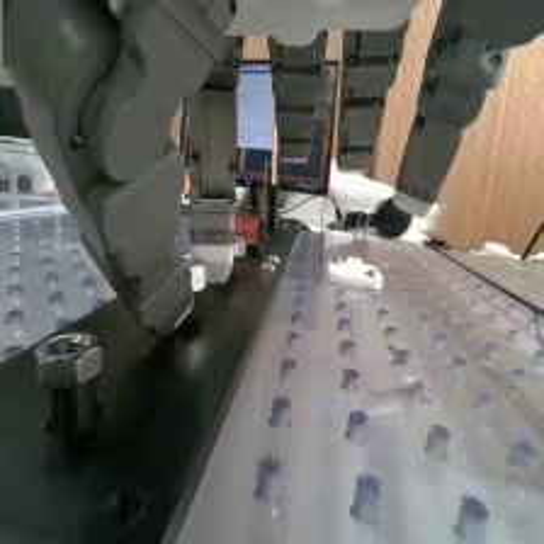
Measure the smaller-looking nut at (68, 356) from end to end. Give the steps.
Actual size ≈ 1.2 cm
Opposite edges: (68, 333), (68, 387)
Apparent size = 387 − 333 = 54 px
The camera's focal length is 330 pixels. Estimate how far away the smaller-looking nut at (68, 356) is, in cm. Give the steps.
Depth = focal length × actual size / apparent size = 330 × 1.2 / 54 = 7.3 cm
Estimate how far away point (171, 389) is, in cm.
9.5
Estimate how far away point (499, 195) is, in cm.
238.7
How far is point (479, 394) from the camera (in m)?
0.120
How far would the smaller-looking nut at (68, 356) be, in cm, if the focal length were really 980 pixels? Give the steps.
Depth = focal length × actual size / apparent size = 980 × 1.2 / 54 = 21.8 cm
